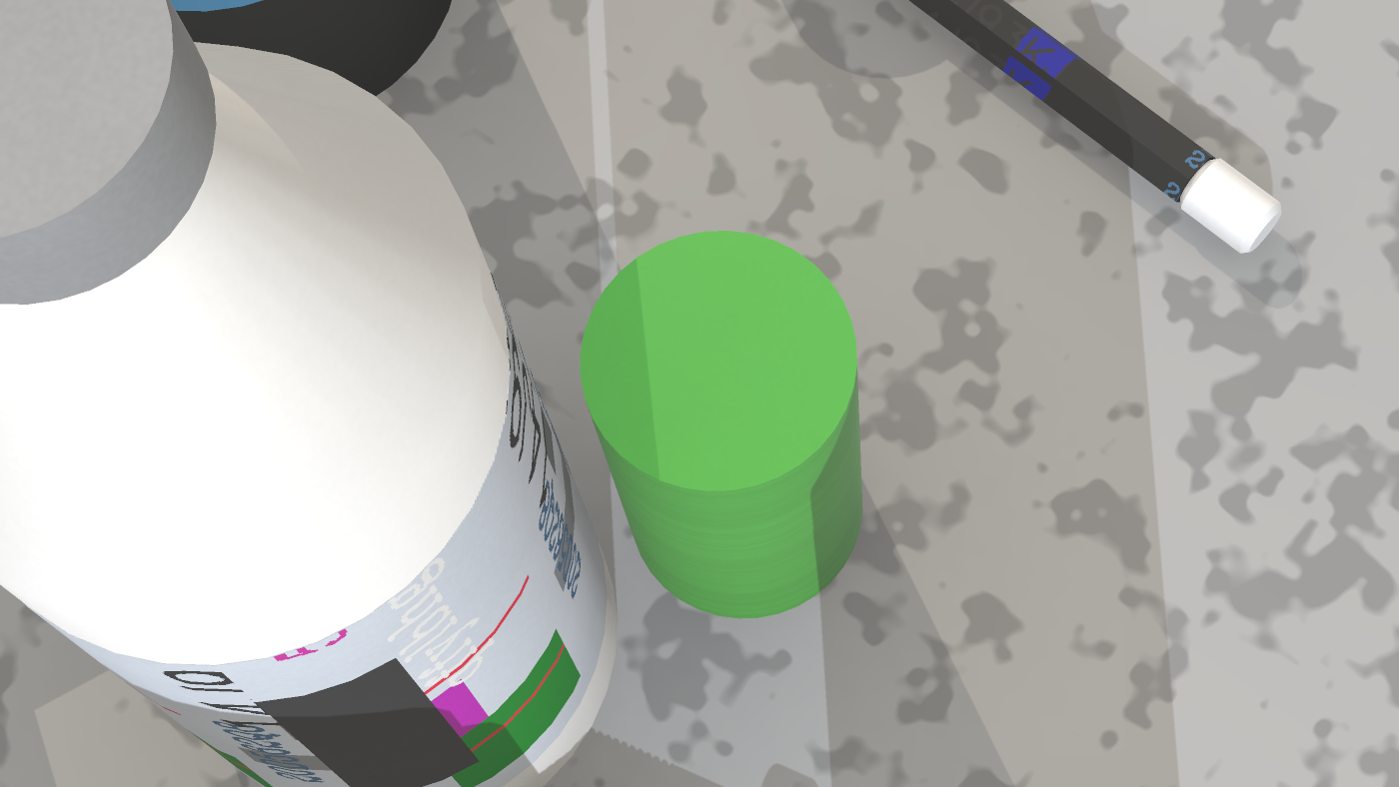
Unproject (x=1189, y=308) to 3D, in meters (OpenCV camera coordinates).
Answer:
(0.074, -0.013, 0.372)

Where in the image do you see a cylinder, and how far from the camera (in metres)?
(729, 419), 0.305 metres

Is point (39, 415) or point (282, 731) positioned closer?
point (39, 415)

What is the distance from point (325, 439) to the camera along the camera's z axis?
0.226 meters

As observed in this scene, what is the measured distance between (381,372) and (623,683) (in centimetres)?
13.8

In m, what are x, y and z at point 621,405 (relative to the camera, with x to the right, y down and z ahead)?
(-0.010, 0.002, 0.306)

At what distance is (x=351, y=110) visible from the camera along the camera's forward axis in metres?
0.239

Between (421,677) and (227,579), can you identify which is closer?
(227,579)

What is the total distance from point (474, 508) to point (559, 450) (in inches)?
1.92

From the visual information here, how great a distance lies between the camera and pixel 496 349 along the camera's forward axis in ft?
0.823

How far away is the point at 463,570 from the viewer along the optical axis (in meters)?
0.263

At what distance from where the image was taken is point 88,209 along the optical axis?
0.619ft

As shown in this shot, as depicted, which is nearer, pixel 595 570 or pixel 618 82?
pixel 595 570

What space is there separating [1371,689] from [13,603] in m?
0.199

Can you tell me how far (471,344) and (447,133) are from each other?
156mm

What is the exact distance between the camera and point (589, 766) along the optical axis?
35.5cm

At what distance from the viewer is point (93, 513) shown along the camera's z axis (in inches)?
8.81

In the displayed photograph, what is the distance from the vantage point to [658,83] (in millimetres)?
391
